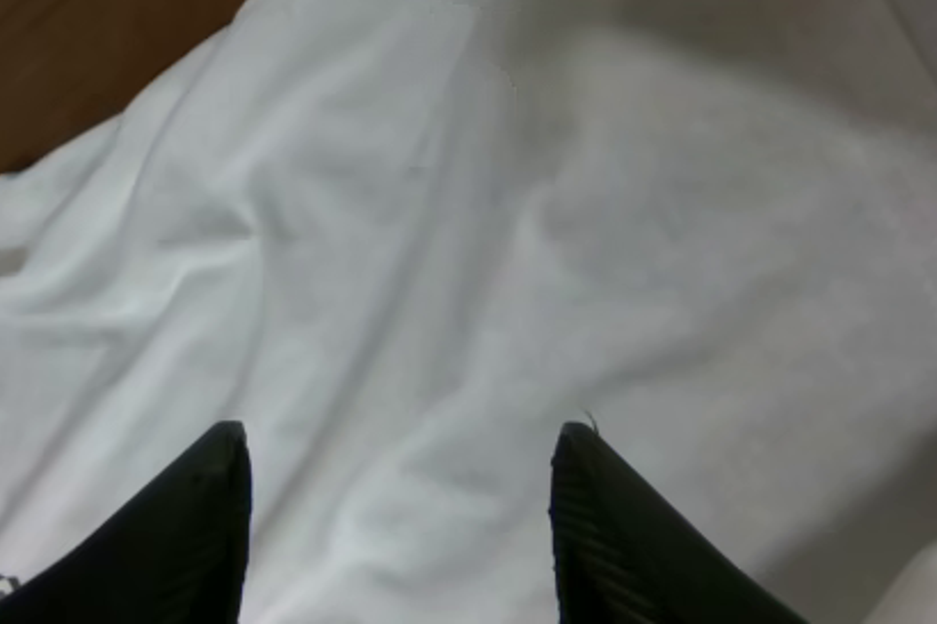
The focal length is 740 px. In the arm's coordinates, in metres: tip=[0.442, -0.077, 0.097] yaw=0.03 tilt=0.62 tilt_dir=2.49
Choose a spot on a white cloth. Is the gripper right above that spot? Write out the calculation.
White cloth: at (595, 193)
Where the gripper would land: (608, 328)
Offset right in the image ≈ -0.004 m
Offset up in the image ≈ 0.034 m
Image right, in the arm's axes = (cos(yaw), sin(yaw)) = (cos(0.03), sin(0.03)) = (1.000, 0.030)
Image up, in the arm's axes = (-sin(yaw), cos(yaw)) = (-0.030, 1.000)
Move = offset right * image right + offset up * image up = -0.004 * (1.000, 0.030) + 0.034 * (-0.030, 1.000) = (-0.005, 0.034) m
New position = tip + move = (0.442, -0.077) + (-0.005, 0.034) = (0.437, -0.043) m
Length of the move = sqrt((-0.005)^2 + 0.034^2) = 0.034 m
Lined up (within 0.02 m)? 0.034 >= 0.02, so no
